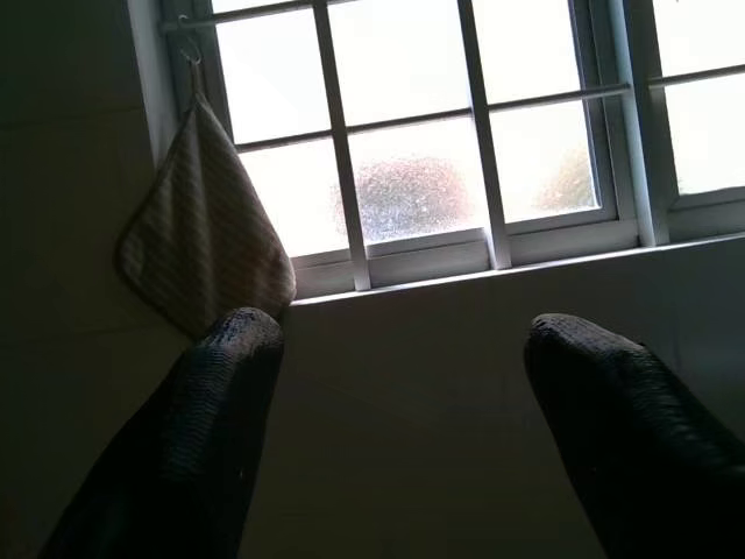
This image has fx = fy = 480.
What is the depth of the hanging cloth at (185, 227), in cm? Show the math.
True size ≈ 16.8 cm
Edge pixels: (116, 261), (256, 193)
Apparent size = √((256 − 116)² + (261 − 193)²) = 156 px
Distance from the camera = focal length × true size ÷ apparent size = 480 × 16.8 ÷ 156 = 51.7 cm
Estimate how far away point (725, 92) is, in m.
0.602
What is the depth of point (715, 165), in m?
0.609
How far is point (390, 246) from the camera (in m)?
0.615
